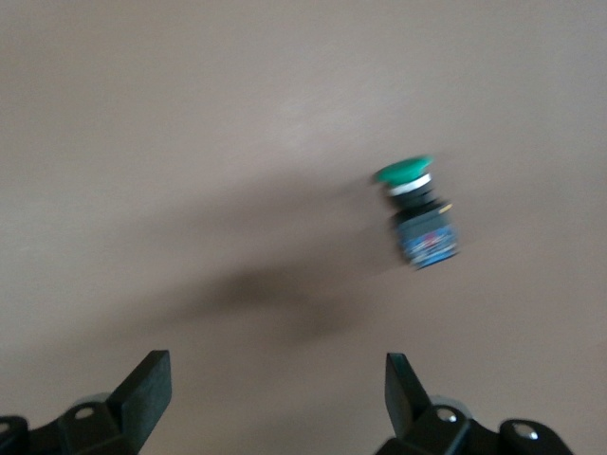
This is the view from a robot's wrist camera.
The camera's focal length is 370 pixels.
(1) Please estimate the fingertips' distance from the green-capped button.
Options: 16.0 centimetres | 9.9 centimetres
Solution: 16.0 centimetres
